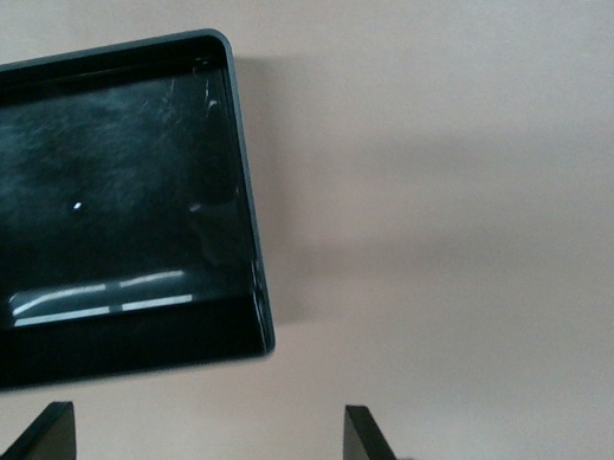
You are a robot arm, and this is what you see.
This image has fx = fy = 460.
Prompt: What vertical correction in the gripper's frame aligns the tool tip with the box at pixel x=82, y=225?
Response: Up 5.2 cm.

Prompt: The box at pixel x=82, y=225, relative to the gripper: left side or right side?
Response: Left.

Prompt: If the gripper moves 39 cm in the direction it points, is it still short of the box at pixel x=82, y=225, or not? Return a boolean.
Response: False

